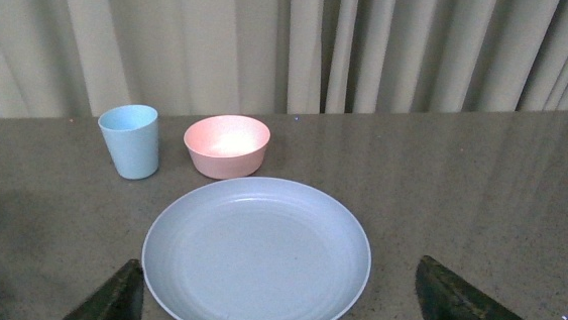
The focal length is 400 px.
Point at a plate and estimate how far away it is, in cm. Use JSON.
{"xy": [255, 259], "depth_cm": 41.3}
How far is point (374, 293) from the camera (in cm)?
38.4
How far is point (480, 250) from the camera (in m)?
0.43
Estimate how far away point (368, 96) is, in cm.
69.7
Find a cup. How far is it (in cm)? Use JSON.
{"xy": [125, 147], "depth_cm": 51.4}
